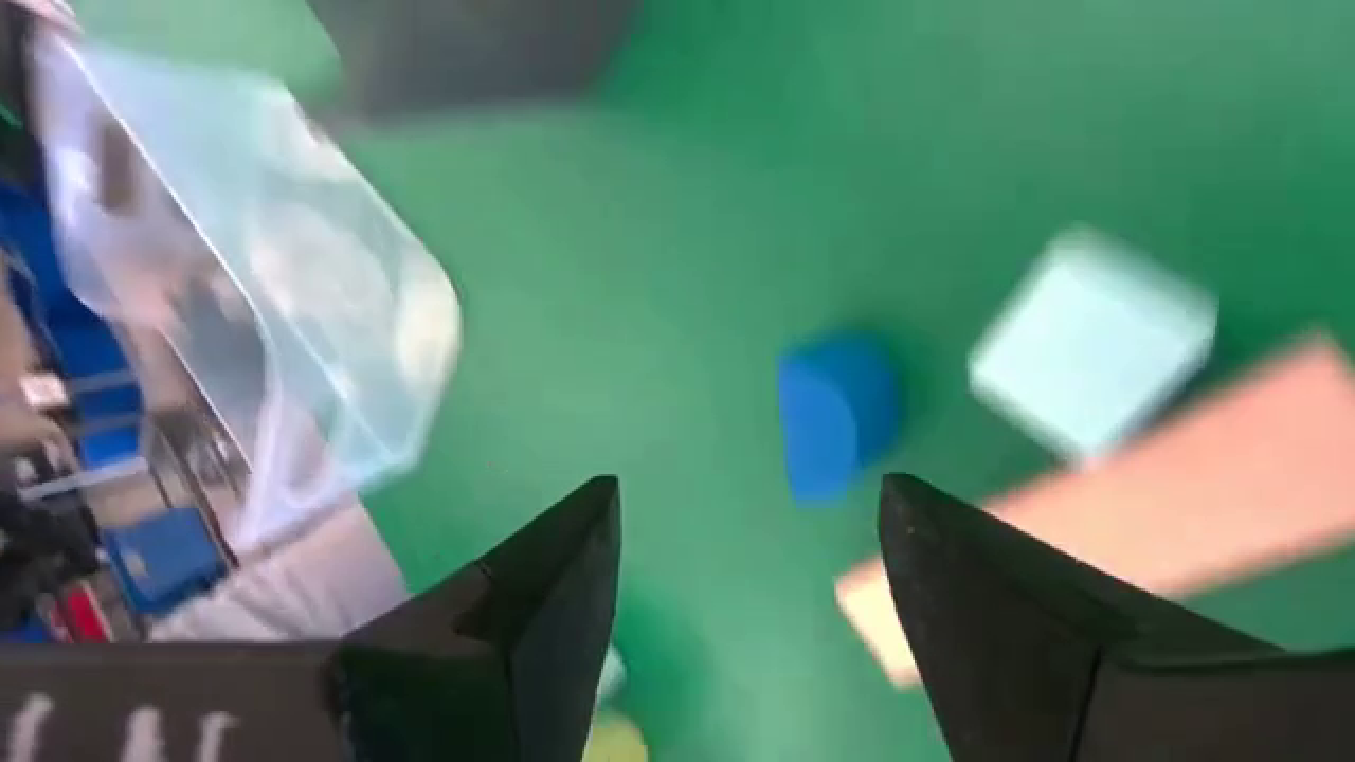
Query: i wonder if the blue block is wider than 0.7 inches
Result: Yes
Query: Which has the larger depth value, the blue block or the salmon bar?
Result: The blue block
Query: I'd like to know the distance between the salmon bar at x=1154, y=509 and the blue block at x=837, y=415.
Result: Roughly 2.7 inches
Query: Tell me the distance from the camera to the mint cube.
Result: Roughly 5.4 inches
